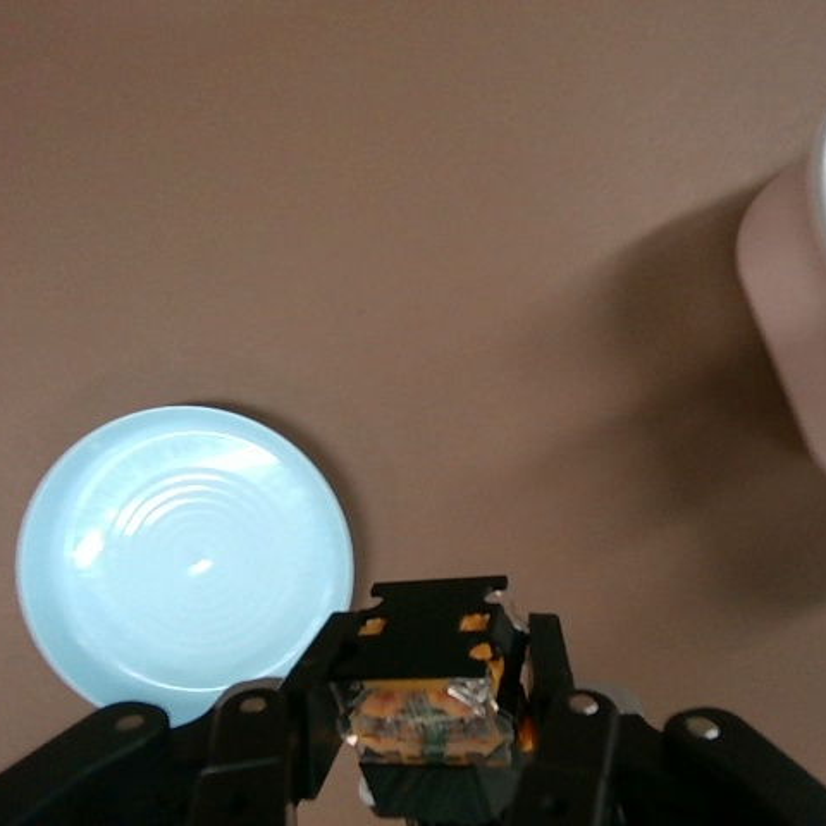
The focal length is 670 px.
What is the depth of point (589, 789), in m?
0.087
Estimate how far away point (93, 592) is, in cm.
38.2
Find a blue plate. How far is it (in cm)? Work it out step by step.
Position in the image: (188, 560)
Opposite edges: (29, 629), (327, 486)
Apparent size = sqrt((327 - 29)^2 + (629 - 486)^2) = 331 px
True size: about 18.3 cm
Depth = focal length * true size / apparent size = 670 * 18.3 / 331 = 37.0 cm
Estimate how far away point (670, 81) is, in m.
0.396
